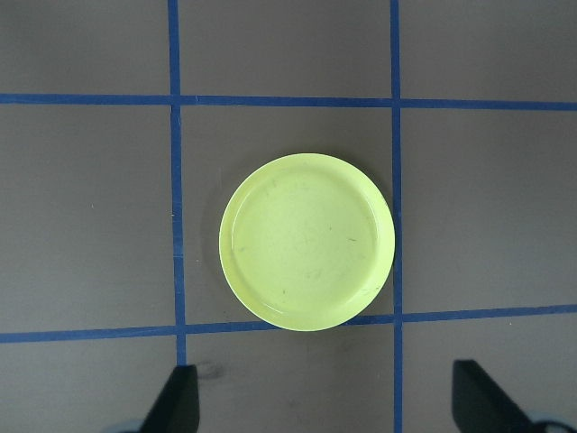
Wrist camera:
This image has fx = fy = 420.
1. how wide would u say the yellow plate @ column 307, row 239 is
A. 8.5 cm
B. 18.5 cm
B
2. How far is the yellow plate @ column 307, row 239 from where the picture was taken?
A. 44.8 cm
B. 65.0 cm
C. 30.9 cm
A
